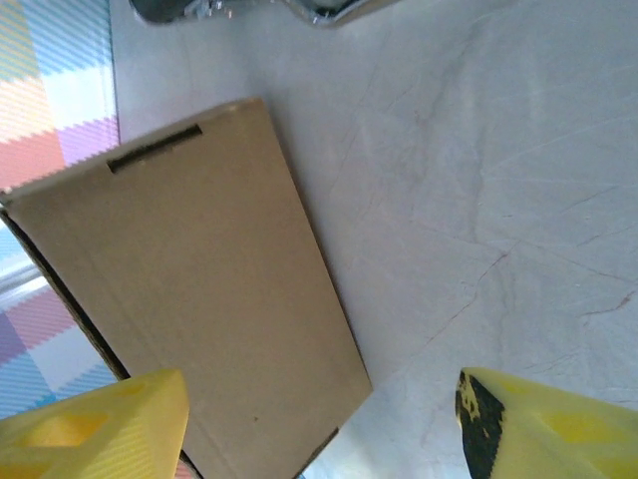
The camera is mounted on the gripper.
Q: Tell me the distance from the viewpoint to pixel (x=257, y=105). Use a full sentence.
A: From where the picture was taken, pixel (x=257, y=105) is about 26.1 centimetres away.
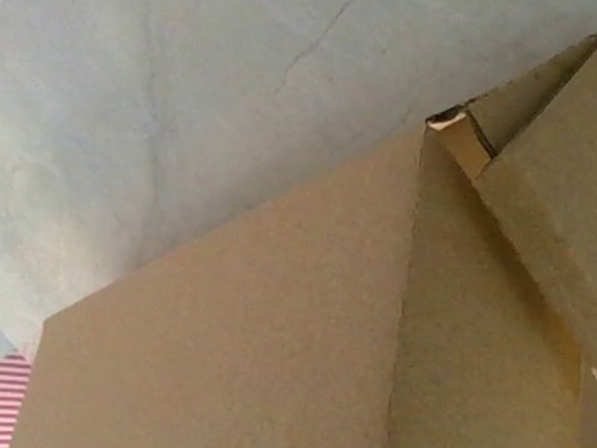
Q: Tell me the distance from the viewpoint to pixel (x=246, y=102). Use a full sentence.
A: From where the picture was taken, pixel (x=246, y=102) is about 21.6 centimetres away.
